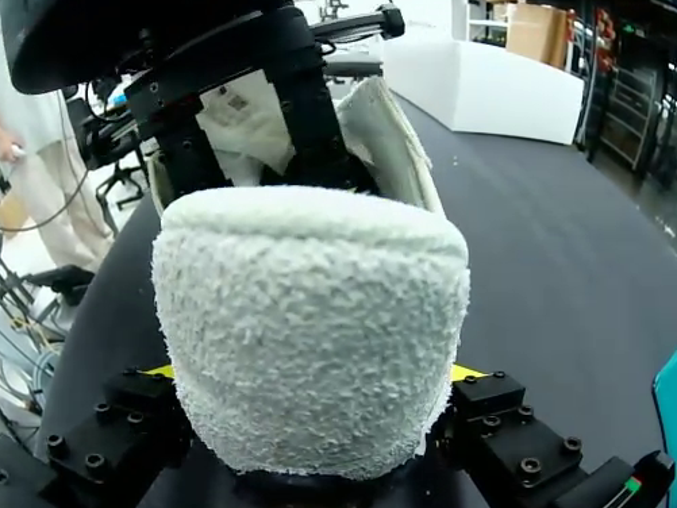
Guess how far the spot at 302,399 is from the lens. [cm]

approx. 5.0cm

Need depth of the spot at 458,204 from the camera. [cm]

approx. 23.0cm

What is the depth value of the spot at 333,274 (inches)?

approx. 1.8in

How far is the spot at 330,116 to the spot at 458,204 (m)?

approx. 0.167m

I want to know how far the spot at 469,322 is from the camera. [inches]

approx. 5.8in

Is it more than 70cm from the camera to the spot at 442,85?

no

